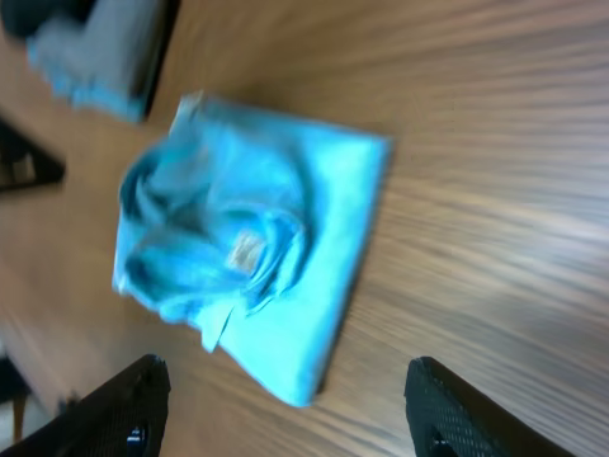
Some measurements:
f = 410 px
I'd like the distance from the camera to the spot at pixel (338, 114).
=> approximately 309 millimetres
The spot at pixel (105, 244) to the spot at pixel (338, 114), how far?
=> approximately 355 millimetres
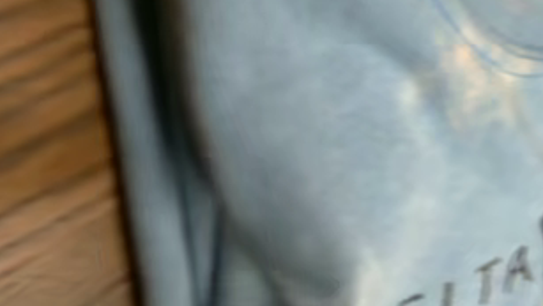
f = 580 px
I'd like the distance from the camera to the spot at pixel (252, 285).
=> approximately 113 millimetres
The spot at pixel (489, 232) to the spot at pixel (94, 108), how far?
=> approximately 113 millimetres
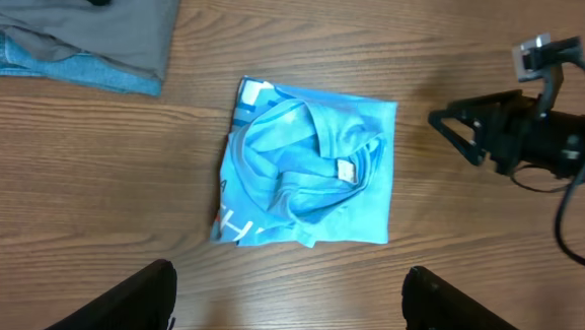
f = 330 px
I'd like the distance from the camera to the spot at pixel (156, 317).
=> approximately 84 millimetres
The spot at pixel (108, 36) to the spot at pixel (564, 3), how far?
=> approximately 644 millimetres
